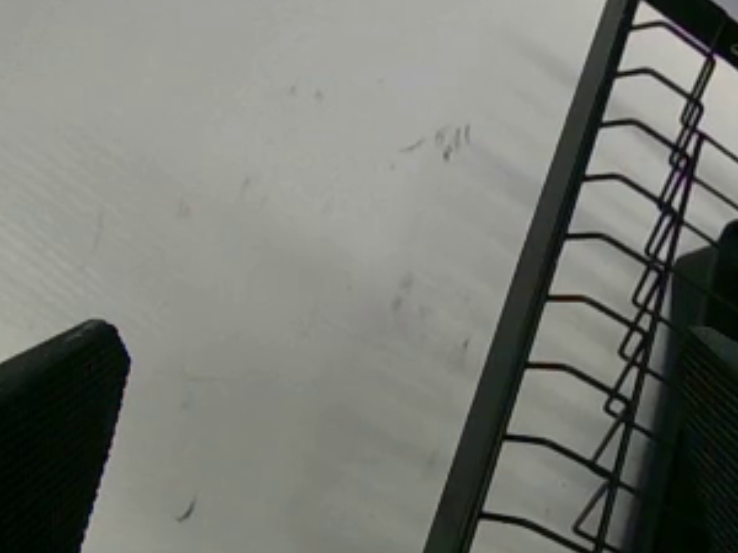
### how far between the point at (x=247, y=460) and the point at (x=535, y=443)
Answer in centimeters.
The distance is about 13 centimeters.

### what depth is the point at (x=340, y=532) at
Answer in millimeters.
That's 407 millimeters.

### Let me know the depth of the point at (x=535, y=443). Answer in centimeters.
Its depth is about 45 centimeters.

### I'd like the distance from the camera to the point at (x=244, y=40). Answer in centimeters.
The camera is 45 centimeters from the point at (x=244, y=40).

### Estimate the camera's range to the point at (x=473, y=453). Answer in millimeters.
I'd say 263 millimeters.

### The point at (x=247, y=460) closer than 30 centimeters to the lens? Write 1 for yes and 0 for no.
0

